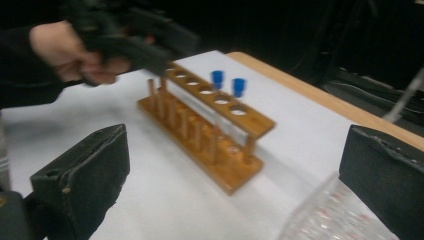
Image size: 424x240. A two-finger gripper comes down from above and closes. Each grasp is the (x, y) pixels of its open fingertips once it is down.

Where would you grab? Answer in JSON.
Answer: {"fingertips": [[223, 111], [248, 94]]}

